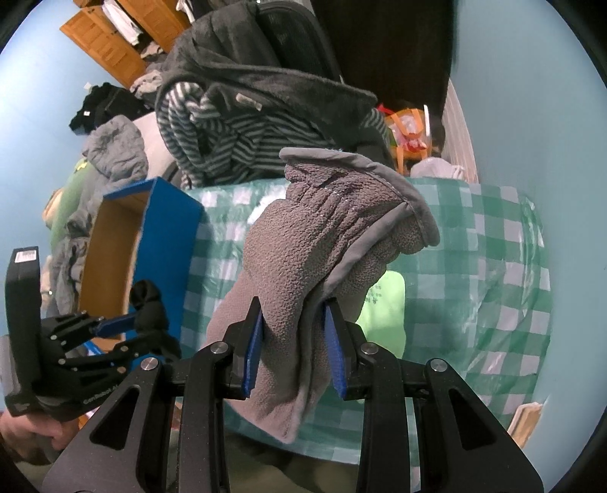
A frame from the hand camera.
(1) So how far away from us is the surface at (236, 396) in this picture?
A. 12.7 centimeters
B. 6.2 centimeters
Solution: B. 6.2 centimeters
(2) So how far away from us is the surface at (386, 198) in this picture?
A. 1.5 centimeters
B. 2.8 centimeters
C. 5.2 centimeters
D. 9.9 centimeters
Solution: D. 9.9 centimeters
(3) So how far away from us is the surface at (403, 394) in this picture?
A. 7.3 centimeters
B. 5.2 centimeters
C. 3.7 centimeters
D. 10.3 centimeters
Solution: B. 5.2 centimeters
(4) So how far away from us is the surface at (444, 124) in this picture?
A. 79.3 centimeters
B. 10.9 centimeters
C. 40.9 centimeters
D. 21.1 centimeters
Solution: A. 79.3 centimeters
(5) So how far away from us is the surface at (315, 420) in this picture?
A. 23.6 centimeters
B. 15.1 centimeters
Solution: A. 23.6 centimeters
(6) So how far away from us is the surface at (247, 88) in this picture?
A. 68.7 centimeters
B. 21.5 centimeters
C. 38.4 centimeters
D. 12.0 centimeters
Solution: C. 38.4 centimeters
